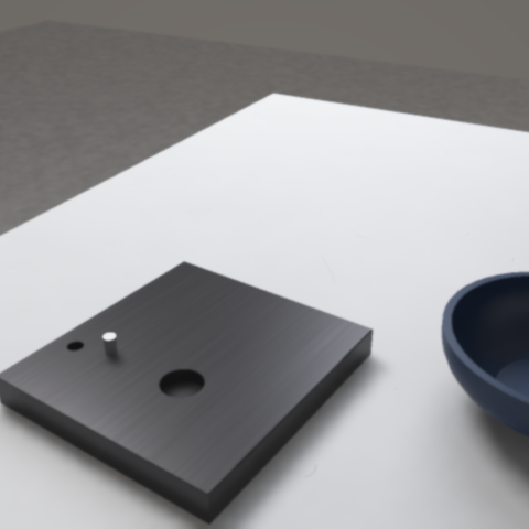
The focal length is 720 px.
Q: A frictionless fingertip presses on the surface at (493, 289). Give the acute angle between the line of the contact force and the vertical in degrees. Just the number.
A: 85
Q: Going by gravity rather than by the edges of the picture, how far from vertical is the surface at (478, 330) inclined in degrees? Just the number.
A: 42
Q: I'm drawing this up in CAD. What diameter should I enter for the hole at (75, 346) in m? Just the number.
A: 0.009
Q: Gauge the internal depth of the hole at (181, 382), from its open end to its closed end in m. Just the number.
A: 0.008
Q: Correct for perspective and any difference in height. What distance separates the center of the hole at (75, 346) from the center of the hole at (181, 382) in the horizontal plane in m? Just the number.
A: 0.065
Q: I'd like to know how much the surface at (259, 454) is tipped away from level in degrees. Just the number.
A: 90
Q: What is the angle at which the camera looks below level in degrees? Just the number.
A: 29
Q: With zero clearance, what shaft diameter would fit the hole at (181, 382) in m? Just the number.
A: 0.022
